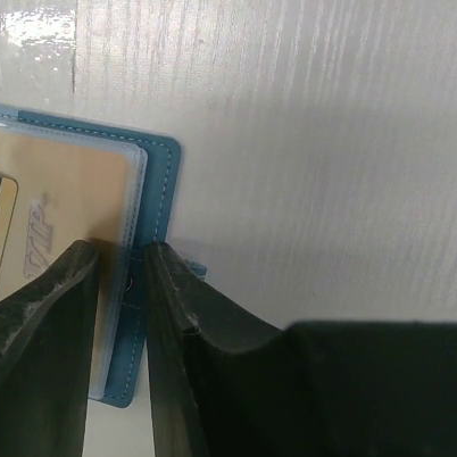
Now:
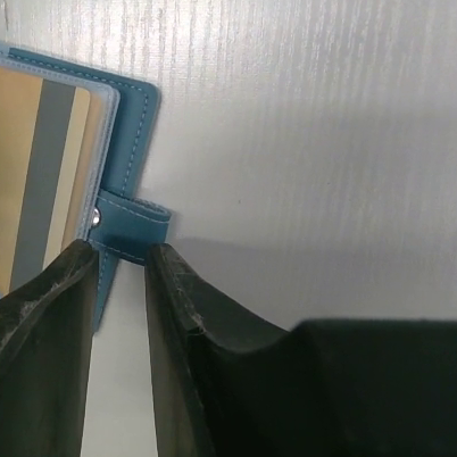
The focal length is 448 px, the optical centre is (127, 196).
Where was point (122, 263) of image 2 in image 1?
hidden
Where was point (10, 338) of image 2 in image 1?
on the gripper
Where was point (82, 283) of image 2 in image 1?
on the gripper
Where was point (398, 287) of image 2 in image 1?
out of view
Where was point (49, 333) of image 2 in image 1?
on the gripper
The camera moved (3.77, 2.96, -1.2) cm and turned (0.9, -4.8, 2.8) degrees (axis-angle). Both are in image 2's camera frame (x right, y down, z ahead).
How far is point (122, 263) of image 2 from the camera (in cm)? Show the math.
Match in image 1: hidden, so can't triangulate
Estimated depth ≈ 17.1 cm
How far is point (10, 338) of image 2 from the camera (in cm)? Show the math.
Match in image 1: it moves with the camera, so can't triangulate
Estimated depth ≈ 6.9 cm
